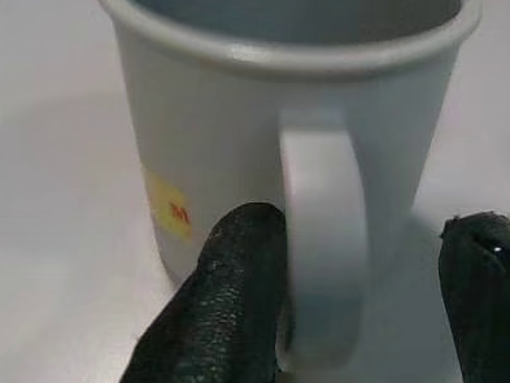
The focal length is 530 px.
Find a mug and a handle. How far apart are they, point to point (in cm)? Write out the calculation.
Mug: at (260, 105), depth ~ 9.7 cm
Handle: at (323, 186), depth ~ 8.8 cm
Gap across the image ~ 1.9 cm
Depth gap = 9.7 - 8.8 = 0.9 cm
Distance = sqrt(gap across the image**2 + depth gap**2) = sqrt(1.9**2 + 0.9**2) = 2.1 cm
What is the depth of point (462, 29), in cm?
10.9
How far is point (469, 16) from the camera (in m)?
0.114
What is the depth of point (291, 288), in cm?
8.4
